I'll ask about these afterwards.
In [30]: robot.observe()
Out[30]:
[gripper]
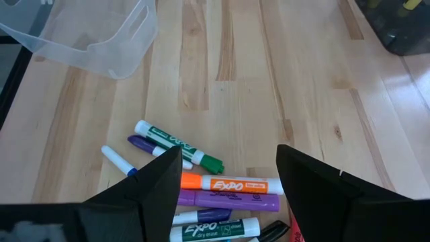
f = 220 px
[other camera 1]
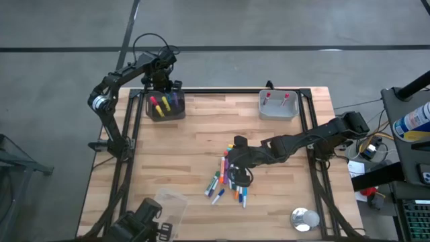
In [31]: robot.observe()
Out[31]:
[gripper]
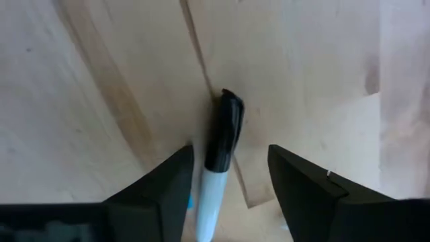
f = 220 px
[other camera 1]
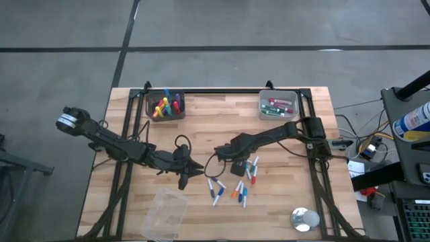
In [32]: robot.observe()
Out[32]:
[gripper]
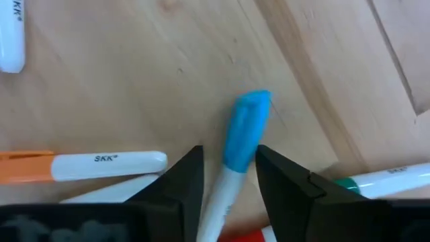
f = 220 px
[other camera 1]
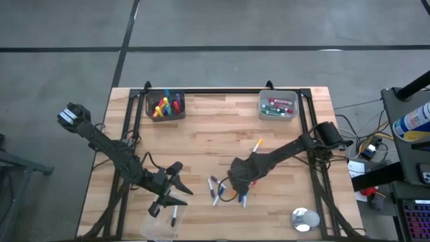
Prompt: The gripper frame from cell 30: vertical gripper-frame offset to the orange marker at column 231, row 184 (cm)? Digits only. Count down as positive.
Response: +9.7

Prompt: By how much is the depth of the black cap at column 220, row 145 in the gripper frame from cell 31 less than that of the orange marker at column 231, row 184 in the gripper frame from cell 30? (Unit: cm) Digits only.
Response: 14.4

